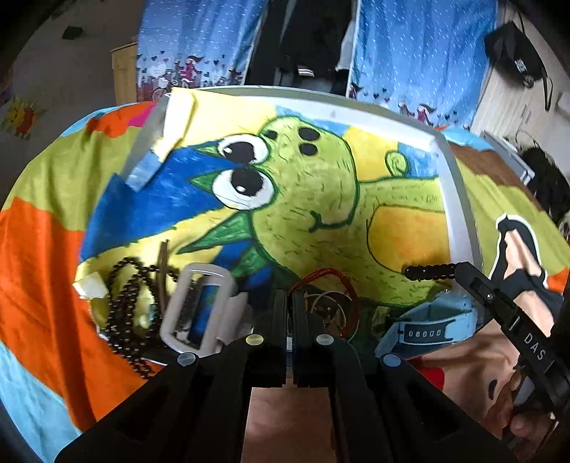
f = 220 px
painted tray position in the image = x=460, y=214
